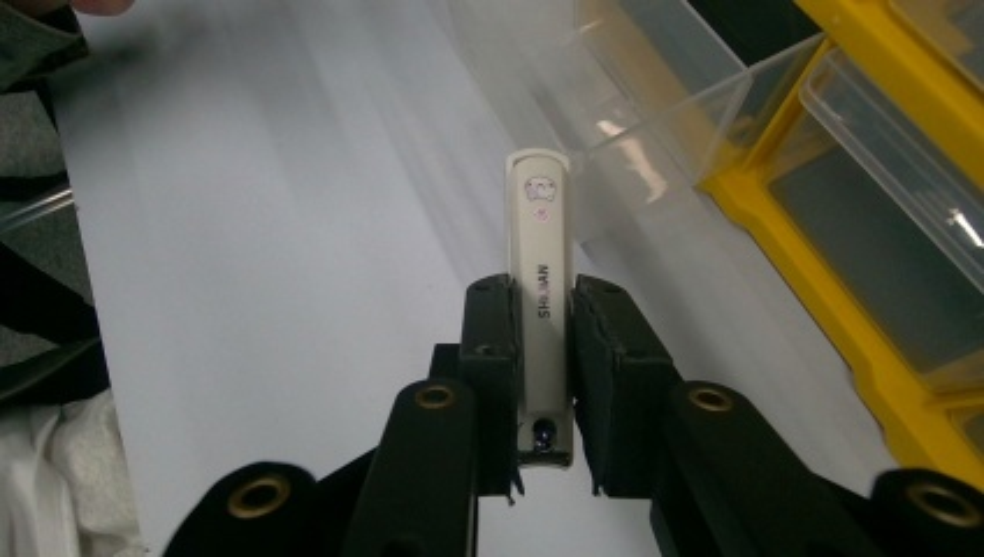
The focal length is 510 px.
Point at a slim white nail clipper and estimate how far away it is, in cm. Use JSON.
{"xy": [537, 168], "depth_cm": 9.4}
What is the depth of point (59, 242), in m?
1.138
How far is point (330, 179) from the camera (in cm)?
29.0
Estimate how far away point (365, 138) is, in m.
0.298
